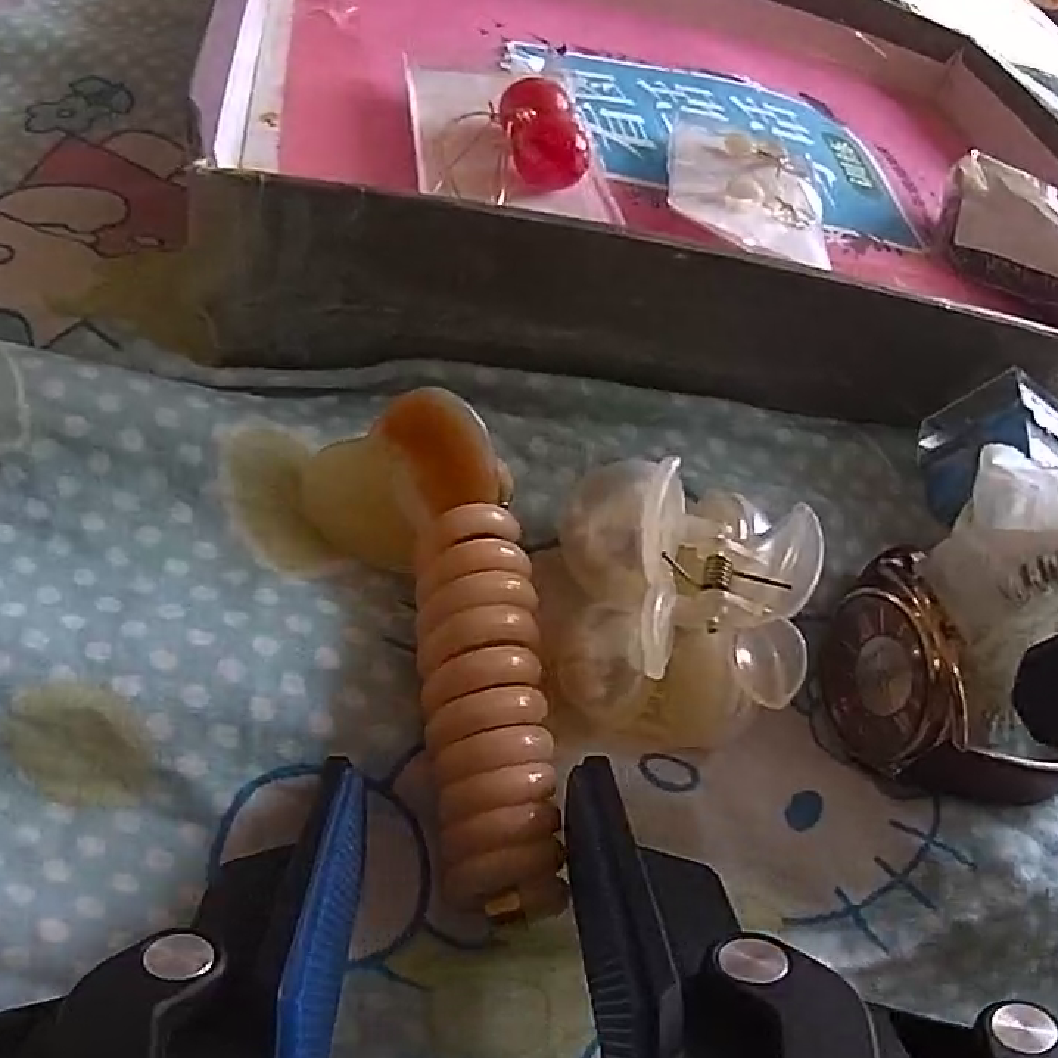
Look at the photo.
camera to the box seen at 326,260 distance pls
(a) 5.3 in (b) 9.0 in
a

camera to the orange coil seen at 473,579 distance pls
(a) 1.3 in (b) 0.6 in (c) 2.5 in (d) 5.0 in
d

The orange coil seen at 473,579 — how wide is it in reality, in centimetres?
1.7 cm

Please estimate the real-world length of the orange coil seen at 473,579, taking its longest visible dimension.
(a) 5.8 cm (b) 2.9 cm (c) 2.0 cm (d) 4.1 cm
a

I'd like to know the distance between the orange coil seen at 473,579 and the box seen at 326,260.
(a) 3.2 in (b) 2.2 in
b

